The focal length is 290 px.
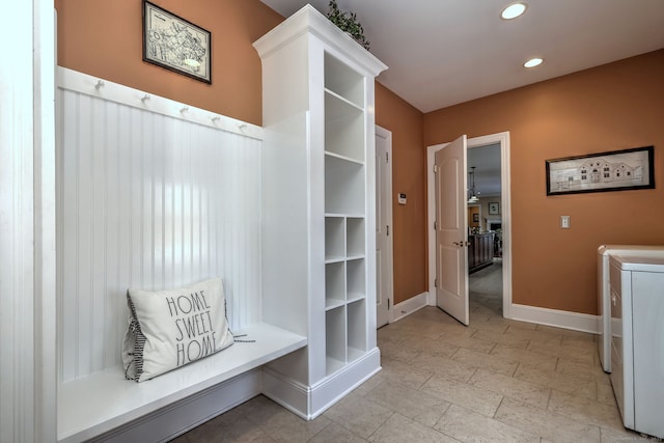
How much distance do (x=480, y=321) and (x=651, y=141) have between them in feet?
7.33

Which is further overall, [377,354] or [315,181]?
[377,354]

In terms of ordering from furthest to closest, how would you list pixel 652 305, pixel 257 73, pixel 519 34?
pixel 519 34
pixel 257 73
pixel 652 305

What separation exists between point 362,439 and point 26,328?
4.66 feet

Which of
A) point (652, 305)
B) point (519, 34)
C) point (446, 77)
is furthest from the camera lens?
point (446, 77)

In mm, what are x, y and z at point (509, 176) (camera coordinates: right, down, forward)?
(1993, -500, 3266)

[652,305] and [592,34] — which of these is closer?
[652,305]

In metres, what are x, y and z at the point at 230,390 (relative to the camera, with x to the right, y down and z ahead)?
(-0.59, 0.99, 1.71)

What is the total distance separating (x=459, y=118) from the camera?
11.9 ft

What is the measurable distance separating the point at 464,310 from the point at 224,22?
3198 millimetres

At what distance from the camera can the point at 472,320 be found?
10.6ft

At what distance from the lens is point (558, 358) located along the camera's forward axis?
2.29 meters

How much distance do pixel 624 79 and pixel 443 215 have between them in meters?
2.00

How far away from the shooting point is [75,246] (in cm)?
120

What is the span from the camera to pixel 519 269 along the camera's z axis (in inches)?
127

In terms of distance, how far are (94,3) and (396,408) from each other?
2525 millimetres

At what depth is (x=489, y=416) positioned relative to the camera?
1611 millimetres

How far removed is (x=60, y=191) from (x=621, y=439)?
9.12ft

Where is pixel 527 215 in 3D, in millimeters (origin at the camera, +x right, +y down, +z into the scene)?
(2128, -68, 3172)

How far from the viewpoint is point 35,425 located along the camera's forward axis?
29.3 inches

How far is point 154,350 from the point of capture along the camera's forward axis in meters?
1.24

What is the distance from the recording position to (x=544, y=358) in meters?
2.30

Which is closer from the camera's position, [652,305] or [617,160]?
[652,305]
